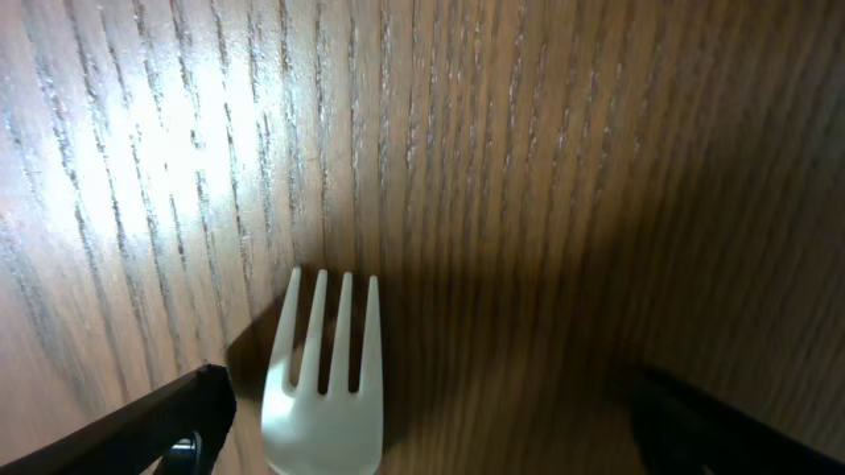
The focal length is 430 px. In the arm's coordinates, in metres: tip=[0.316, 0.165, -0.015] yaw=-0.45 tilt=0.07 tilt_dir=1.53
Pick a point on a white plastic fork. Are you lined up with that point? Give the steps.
White plastic fork: at (321, 429)
Spot straight below the gripper: (421, 377)
Gap right in the image ≈ -0.020 m
Gap up in the image ≈ -0.003 m
Image right, in the arm's axes = (cos(yaw), sin(yaw)) = (cos(-0.45), sin(-0.45)) = (0.900, -0.435)
Image up, in the arm's axes = (-sin(yaw), cos(yaw)) = (0.435, 0.900)
Move = gap right * image right + gap up * image up = -0.020 * (0.900, -0.435) + (-0.003) * (0.435, 0.900) = (-0.019, 0.006) m
New position = tip + move = (0.316, 0.165) + (-0.019, 0.006) = (0.297, 0.171) m
Length of the move = sqrt((-0.019)^2 + 0.006^2) = 0.01992 m
Lined up (within 0.02 m)? 0.01992 < 0.02, so yes
